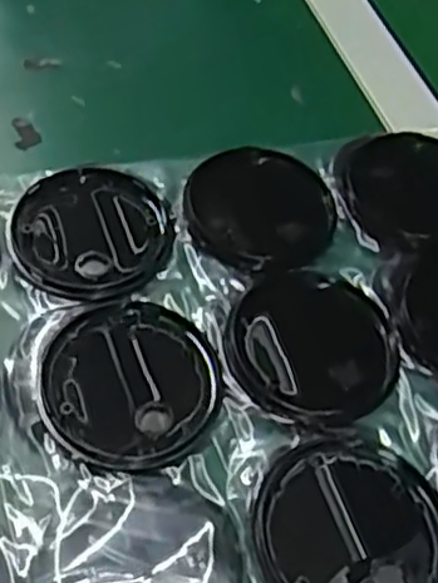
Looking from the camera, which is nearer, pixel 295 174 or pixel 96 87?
pixel 295 174

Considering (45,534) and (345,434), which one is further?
(345,434)

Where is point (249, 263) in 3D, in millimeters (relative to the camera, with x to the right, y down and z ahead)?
(15, -14, 393)

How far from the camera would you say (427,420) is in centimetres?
35.8

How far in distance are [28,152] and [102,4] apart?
137mm

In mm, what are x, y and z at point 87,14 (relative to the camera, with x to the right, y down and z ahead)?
(-84, -178, 503)

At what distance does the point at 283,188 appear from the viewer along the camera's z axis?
1.370ft

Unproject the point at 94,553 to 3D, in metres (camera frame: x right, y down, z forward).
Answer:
(-0.046, 0.097, 0.305)

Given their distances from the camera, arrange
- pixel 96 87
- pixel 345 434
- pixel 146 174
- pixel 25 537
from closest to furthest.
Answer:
pixel 25 537
pixel 345 434
pixel 146 174
pixel 96 87

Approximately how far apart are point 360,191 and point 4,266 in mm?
190

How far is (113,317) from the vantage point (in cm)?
36.2

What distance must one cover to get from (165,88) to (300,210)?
134mm

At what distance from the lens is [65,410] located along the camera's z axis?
33.2 cm

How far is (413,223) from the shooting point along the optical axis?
0.413 m

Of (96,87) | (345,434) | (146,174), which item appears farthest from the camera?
(96,87)

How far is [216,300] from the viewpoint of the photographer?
38.3cm

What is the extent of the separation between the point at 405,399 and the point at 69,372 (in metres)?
0.148

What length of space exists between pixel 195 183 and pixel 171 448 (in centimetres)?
14.6

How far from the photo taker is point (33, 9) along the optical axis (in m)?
0.504

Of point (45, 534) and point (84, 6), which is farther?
point (84, 6)

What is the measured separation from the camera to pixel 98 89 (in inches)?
18.45

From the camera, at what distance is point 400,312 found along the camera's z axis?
390 millimetres

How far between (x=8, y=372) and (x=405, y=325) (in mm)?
185
